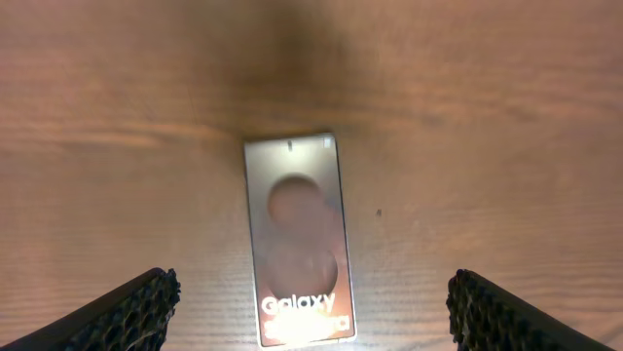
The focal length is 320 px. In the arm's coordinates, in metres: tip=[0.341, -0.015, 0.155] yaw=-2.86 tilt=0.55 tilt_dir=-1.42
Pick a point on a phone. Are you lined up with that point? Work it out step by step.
Phone: at (304, 288)
Where the gripper would land: (296, 234)
Error right in the image ~ 0.007 m
Error up in the image ~ -0.042 m
Image right, in the arm's axes = (cos(yaw), sin(yaw)) = (cos(-2.86), sin(-2.86)) = (-0.961, -0.278)
Image up, in the arm's axes = (-sin(yaw), cos(yaw)) = (0.278, -0.961)
Move = error right * image right + error up * image up = 0.007 * (-0.961, -0.278) + (-0.042) * (0.278, -0.961) = (-0.018, 0.038) m
Goal = tip + move = (0.341, -0.015) + (-0.018, 0.038) = (0.323, 0.023) m
Length of the move = sqrt((-0.018)**2 + 0.038**2) = 0.042 m
Lined up (within 0.02 m)? 0.042 >= 0.02, so no
